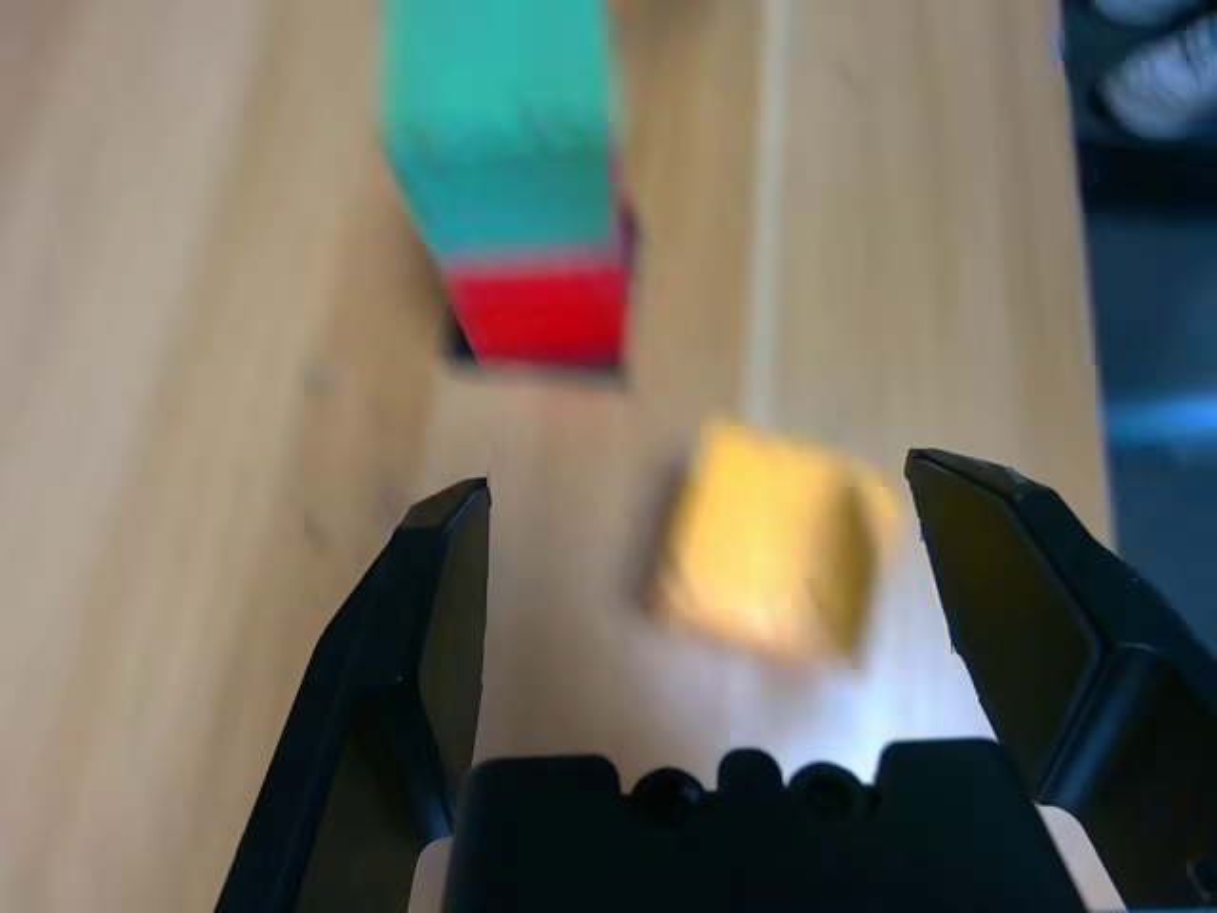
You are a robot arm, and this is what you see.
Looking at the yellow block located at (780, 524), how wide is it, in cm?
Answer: Roughly 4.2 centimetres.
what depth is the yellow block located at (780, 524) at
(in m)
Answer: 0.158 metres from the camera.
